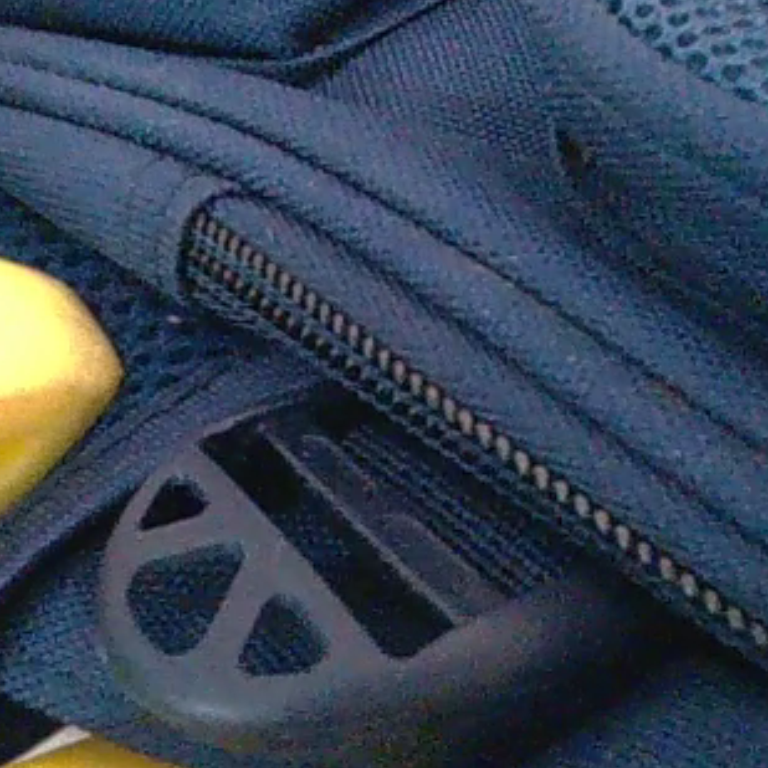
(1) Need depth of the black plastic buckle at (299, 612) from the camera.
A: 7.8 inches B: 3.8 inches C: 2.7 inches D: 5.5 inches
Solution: C
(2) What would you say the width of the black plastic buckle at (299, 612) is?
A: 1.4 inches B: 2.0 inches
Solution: A
